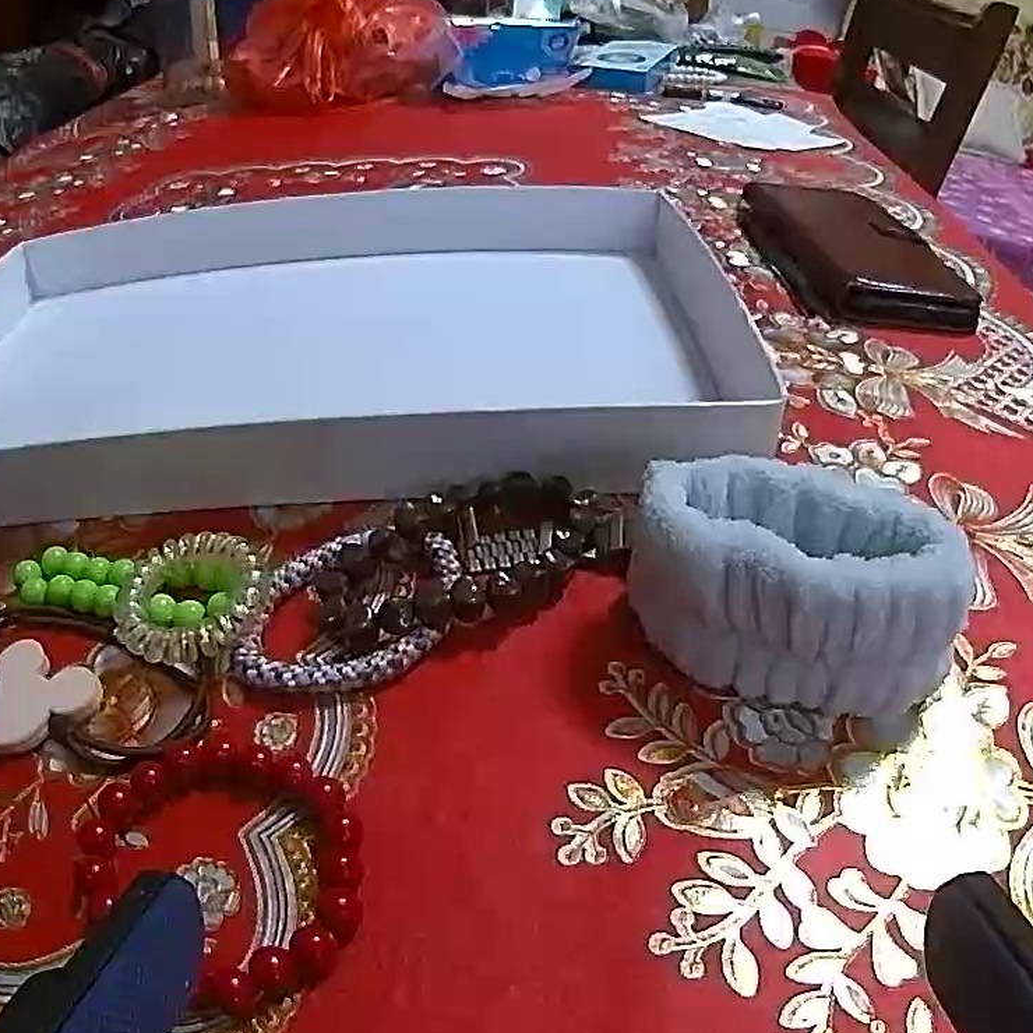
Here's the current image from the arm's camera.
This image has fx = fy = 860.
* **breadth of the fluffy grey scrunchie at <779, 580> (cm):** 7.7
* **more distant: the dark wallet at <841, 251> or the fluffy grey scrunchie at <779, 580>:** dark wallet
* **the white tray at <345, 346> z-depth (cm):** 32.1
